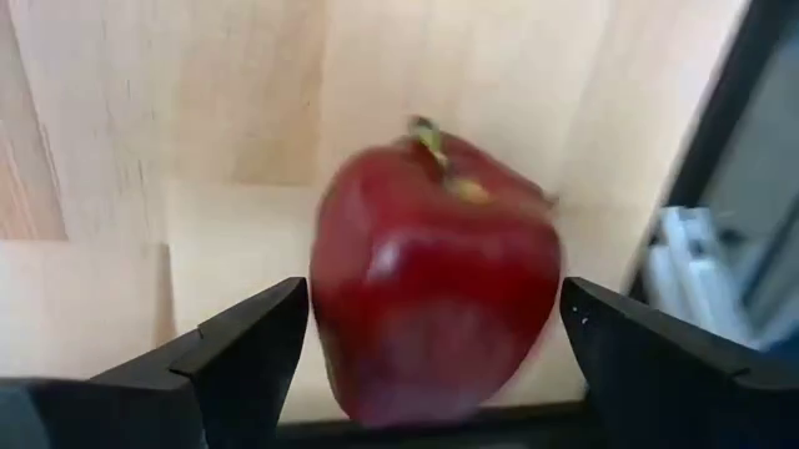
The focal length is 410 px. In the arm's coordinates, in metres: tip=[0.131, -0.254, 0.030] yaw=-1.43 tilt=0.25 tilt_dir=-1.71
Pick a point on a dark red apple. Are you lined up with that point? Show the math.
Dark red apple: at (431, 281)
Where the gripper would land: (400, 229)
Offset right in the picture ≈ -0.008 m, ignoring height (the point only appears right of the landing spot because of the viewpoint)
Offset up in the picture ≈ 0.016 m, ignoring height (the point only appears below the landing spot because of the viewpoint)
Picture right, in the arm's axes = (cos(yaw), sin(yaw)) = (cos(-1.43), sin(-1.43)) = (0.140, -0.990)
Picture up, in the arm's axes = (-sin(yaw), cos(yaw)) = (0.990, 0.140)
Move = offset right * picture right + offset up * picture up = -0.008 * (0.140, -0.990) + 0.016 * (0.990, 0.140) = (0.015, 0.010) m
Target = tip + move = (0.131, -0.254) + (0.015, 0.010) = (0.146, -0.244) m
Length of the move = sqrt(0.015^2 + 0.010^2) = 0.018 m
Lined up (within 0.02 m)? 0.018 < 0.02, so yes
